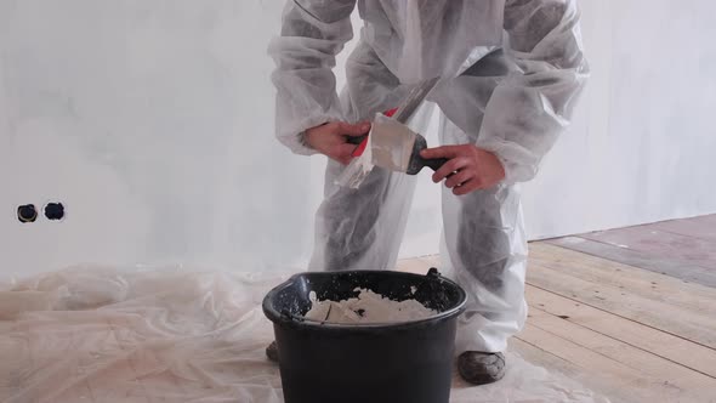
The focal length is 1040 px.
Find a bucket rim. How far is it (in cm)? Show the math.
Pixel: (362, 327)
Edges: (262, 307), (466, 300)
Apparent span = √((466 − 262)² + (307 − 300)²) = 204 px
Actual span ≈ 36.1 cm
Distance = focal length × actual span ÷ apparent span = 1040 × 36.1 ÷ 204 = 184.0 cm
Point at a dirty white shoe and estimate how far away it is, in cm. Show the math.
Pixel: (481, 367)
Edges: (458, 365), (504, 368)
Apparent span = √((504 − 458)² + (368 − 365)²) = 46 px
Actual span ≈ 9.7 cm
Distance = focal length × actual span ÷ apparent span = 1040 × 9.7 ÷ 46 = 219.3 cm
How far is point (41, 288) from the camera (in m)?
2.570
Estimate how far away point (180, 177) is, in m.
2.784
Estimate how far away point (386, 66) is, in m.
2.291
